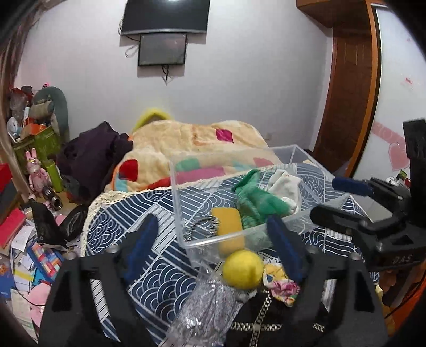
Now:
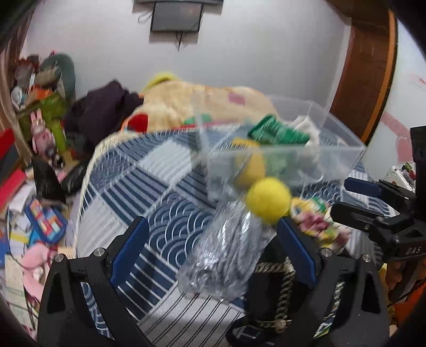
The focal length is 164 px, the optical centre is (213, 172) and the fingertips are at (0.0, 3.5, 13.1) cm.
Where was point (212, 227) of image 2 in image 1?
[193, 296]
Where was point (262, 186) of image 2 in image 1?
[236, 261]
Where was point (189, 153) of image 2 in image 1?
[174, 219]
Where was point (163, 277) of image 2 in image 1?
[158, 330]
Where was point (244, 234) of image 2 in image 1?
[218, 304]
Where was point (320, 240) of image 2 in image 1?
[288, 304]
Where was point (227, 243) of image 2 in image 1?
[205, 310]
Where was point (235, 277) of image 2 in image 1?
[213, 332]
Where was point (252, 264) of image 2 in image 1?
[228, 323]
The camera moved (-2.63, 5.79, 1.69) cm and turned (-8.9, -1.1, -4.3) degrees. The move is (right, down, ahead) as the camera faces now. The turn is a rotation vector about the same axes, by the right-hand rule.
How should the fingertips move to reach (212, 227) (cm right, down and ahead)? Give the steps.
Match in image 1: (193, 296)
Lens distortion: too large to triangulate
Depth by eye ≈ 13.3 cm
Right of the camera ≈ 0.0 cm
Down from the camera ≈ 4.6 cm
From the fingertips = (right, down, depth) - fingertips = (0.0, 4.6, 13.3) - (0.0, 3.5, 13.1) = (0.0, 1.1, 0.2) cm
Is that point where the fingertips would close? maybe
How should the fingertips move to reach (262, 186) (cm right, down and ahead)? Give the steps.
Match in image 1: (236, 261)
Lens distortion: too large to triangulate
Depth by eye ≈ 15.4 cm
Right of the camera ≈ 4.8 cm
Down from the camera ≈ 1.4 cm
From the fingertips = (right, down, depth) - fingertips = (4.8, 1.4, 15.4) - (0.0, 3.5, 13.1) = (4.8, -2.1, 2.3) cm
Is that point where the fingertips would close? no
